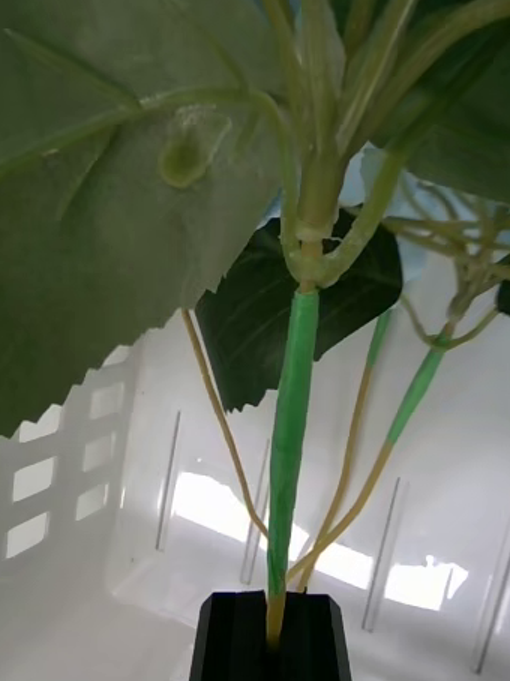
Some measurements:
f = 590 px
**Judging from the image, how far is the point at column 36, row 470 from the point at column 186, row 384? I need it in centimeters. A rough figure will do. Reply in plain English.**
Straight-line distance, the point at column 36, row 470 to the point at column 186, row 384: 8 cm.

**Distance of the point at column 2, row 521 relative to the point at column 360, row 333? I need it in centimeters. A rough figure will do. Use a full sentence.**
The straight-line distance between the point at column 360, row 333 and the point at column 2, row 521 is 16 cm.

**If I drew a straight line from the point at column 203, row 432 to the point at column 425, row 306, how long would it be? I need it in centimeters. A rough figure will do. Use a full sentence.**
The direct distance between the point at column 203, row 432 and the point at column 425, row 306 works out to 12 cm.

